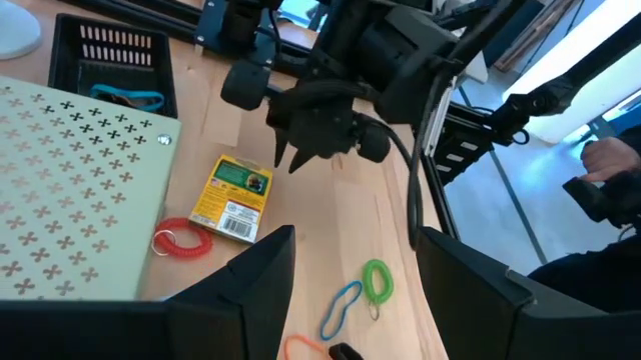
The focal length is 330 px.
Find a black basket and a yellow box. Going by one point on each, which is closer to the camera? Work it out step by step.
Black basket: at (110, 54), depth ~ 40.7 cm
Yellow box: at (230, 206), depth ~ 35.7 cm
Depths: 35.7 < 40.7
Answer: yellow box
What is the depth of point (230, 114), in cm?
45.7
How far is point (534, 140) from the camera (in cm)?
278.9
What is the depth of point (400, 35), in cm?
24.2
